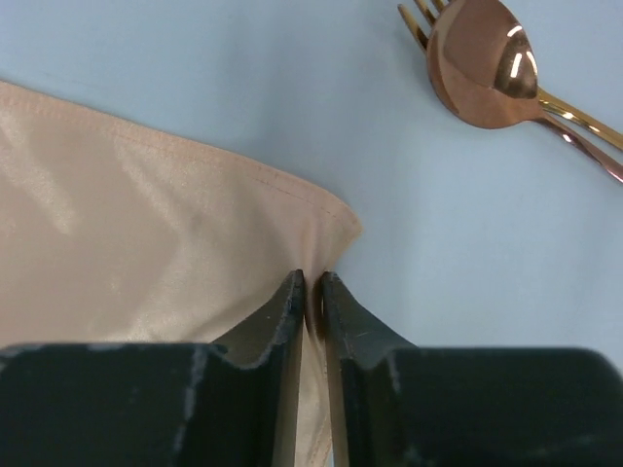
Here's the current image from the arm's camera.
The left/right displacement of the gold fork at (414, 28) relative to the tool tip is four centimetres to the right.
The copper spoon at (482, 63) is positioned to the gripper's right.
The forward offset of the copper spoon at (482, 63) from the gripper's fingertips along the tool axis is six centimetres.
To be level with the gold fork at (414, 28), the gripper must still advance eight centimetres.
